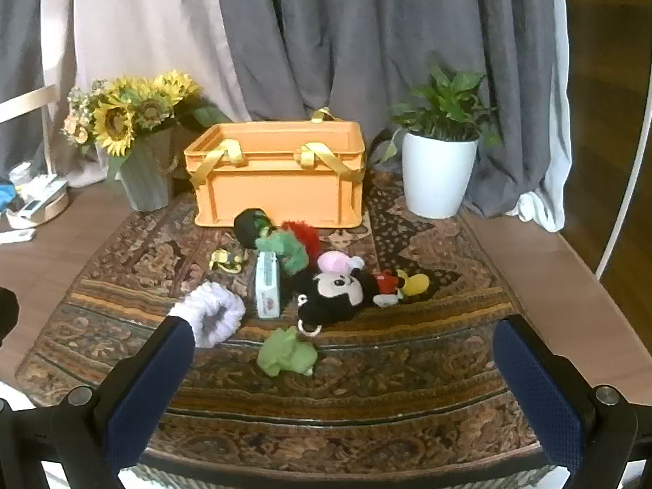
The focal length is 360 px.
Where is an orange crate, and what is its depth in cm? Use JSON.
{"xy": [279, 174], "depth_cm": 57.5}
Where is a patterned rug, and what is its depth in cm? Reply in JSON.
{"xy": [397, 372], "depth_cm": 36.0}
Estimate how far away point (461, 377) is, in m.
0.35
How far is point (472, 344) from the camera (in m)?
0.39
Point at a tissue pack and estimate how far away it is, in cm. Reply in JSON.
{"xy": [267, 283], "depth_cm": 41.2}
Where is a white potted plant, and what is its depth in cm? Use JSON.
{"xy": [438, 159], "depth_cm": 59.9}
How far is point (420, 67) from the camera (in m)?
0.68
